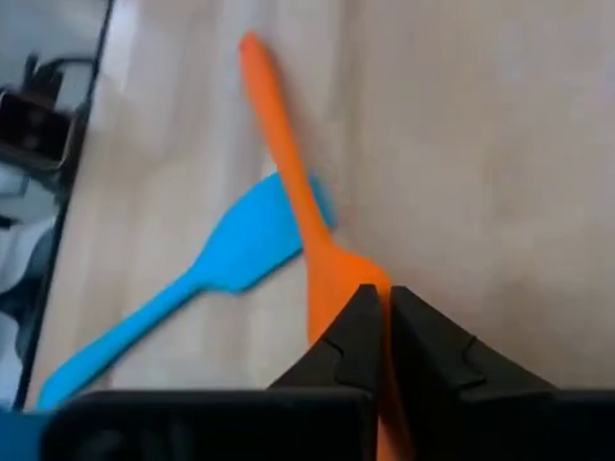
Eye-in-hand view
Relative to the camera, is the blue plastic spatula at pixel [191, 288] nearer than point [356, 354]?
No
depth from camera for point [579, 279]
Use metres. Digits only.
0.095
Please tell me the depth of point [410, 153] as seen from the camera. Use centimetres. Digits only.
13.4
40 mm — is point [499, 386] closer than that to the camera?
No
